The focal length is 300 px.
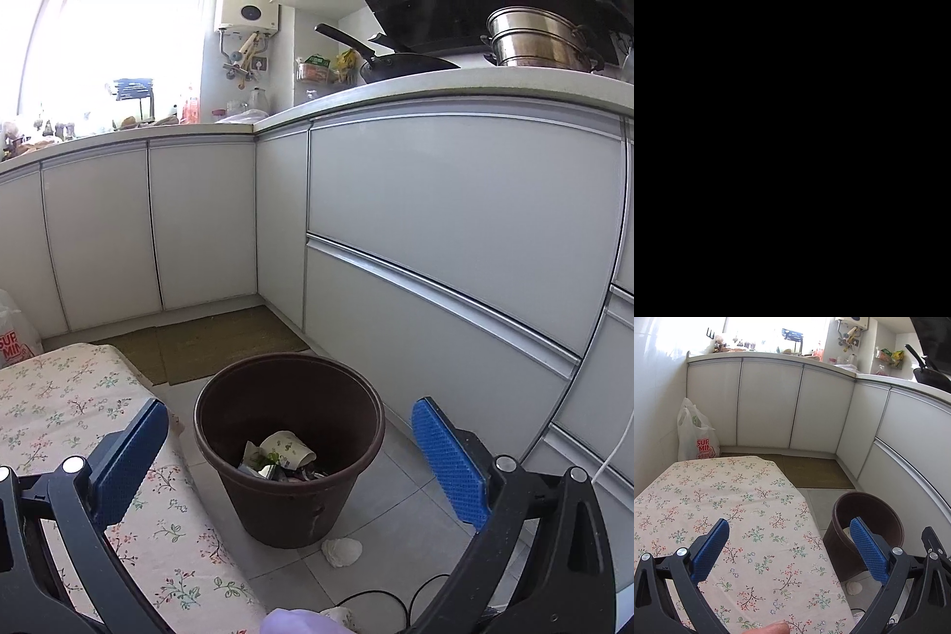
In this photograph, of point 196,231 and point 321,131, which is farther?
point 196,231

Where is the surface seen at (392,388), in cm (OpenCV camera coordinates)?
(17.1, 16.1, 65.0)

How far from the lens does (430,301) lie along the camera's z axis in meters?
0.52

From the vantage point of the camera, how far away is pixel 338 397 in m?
0.49

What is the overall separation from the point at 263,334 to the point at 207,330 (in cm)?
22.7

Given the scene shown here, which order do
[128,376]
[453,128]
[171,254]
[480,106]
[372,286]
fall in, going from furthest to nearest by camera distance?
[171,254]
[372,286]
[128,376]
[453,128]
[480,106]

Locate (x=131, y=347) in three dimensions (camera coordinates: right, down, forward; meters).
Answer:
(-0.691, 0.116, 0.966)

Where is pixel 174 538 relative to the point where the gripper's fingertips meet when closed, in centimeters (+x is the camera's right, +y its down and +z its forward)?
(-13.3, 19.5, 9.5)

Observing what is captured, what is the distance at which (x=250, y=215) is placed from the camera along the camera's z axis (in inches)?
43.92

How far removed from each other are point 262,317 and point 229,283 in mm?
201

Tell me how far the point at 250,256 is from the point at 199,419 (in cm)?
92.9

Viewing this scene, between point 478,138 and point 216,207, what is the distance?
932 mm

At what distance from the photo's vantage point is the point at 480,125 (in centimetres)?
33.7

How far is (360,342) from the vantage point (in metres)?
0.73

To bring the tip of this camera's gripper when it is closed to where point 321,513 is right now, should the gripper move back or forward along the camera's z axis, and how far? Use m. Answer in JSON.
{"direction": "forward", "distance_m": 0.218}

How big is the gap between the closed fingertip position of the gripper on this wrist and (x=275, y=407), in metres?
0.43

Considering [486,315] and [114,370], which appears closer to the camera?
[486,315]

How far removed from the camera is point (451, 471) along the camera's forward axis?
0.08 m

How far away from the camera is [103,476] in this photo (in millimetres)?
59

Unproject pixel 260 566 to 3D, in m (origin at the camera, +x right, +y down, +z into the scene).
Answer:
(-0.090, 0.448, 0.394)

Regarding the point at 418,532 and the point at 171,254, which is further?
the point at 171,254

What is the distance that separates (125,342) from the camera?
988mm

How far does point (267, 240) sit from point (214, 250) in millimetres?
210

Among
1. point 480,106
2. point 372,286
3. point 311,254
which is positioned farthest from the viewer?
point 311,254

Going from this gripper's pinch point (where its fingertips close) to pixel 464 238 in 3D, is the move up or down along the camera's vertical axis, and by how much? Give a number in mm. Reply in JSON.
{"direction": "up", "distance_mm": 161}

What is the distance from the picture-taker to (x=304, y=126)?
722 millimetres

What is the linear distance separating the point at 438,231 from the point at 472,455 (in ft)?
1.52
